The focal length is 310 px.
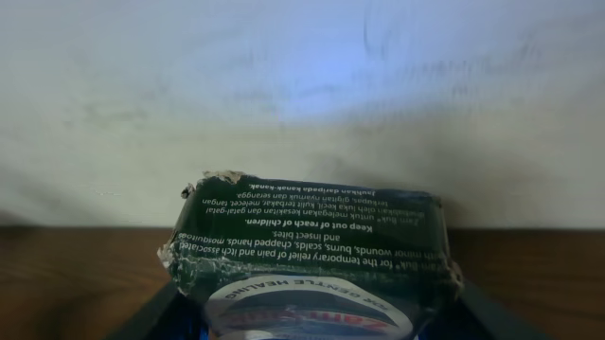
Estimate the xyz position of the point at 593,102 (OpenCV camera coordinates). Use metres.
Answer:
(0.136, -0.031, 0.144)

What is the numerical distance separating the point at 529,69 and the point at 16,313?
0.475 metres

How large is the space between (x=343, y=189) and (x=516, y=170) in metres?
0.164

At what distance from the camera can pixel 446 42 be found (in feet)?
0.460

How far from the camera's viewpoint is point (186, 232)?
6.6 cm

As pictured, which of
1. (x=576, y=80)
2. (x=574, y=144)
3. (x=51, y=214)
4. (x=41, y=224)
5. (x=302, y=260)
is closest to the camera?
(x=302, y=260)

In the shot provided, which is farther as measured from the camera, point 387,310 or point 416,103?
point 416,103

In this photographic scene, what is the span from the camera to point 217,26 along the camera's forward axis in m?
0.151

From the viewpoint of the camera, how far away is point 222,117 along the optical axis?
195 mm

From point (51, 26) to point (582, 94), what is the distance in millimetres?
274

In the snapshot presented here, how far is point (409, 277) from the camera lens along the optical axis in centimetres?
5.9

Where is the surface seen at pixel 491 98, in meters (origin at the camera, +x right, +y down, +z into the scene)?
(0.094, -0.036, 0.151)

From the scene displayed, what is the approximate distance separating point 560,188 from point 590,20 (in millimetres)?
108

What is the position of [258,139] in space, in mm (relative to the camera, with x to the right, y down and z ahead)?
(-29, -20, 204)

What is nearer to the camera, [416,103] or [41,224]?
[416,103]

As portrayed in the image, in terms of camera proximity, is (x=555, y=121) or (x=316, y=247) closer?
(x=316, y=247)

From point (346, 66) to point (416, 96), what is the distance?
39 mm

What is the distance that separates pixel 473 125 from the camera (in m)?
0.165

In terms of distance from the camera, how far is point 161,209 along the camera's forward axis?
30.3 cm

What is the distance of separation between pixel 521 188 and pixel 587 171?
0.033m

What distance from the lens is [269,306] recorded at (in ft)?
0.223

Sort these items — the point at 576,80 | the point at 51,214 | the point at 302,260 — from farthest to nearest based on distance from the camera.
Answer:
the point at 51,214 → the point at 576,80 → the point at 302,260

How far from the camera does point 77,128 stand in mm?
231
